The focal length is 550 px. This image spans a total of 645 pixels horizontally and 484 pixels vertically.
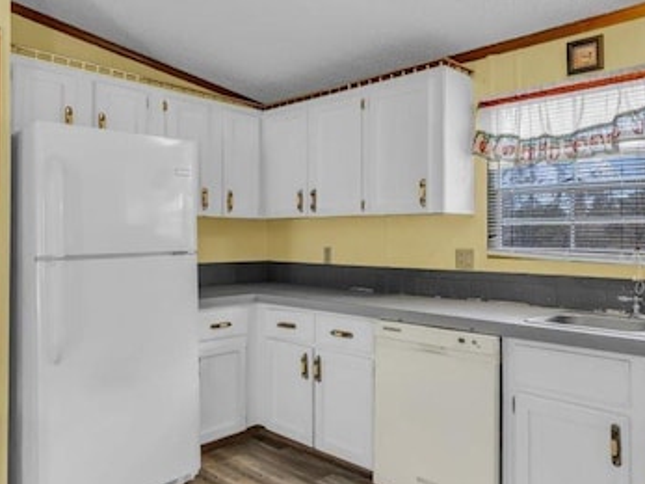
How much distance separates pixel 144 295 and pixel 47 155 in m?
0.76

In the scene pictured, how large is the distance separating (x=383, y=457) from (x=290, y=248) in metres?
1.82

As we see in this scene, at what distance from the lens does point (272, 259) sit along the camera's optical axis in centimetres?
427

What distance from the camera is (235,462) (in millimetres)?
3131

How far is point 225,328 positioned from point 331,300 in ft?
2.34

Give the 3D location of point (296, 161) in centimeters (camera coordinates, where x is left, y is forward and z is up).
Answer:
(18, 363, 54)

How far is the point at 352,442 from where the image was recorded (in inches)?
116

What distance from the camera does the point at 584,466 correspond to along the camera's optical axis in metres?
2.13

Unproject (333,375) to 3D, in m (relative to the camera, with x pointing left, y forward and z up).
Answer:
(-0.06, 3.02, -0.73)

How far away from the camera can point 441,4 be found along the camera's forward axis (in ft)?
8.65

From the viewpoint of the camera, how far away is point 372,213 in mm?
3238

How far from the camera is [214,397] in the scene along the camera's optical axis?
3.23m

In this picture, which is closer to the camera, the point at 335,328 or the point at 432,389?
the point at 432,389

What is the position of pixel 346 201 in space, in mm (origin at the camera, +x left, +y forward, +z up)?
(-143, 3354, 246)

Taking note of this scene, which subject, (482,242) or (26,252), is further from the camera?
(482,242)

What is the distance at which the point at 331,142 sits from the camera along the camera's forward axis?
3413 millimetres

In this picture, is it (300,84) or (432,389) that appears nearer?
(432,389)

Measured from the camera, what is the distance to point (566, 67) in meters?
2.78

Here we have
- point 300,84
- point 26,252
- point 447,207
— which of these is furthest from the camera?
point 300,84

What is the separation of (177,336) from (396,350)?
1.09 meters

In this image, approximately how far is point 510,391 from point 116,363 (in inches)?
68.4

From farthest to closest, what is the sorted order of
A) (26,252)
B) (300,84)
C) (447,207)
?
(300,84), (447,207), (26,252)

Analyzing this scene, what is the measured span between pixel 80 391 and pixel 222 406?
1.06m
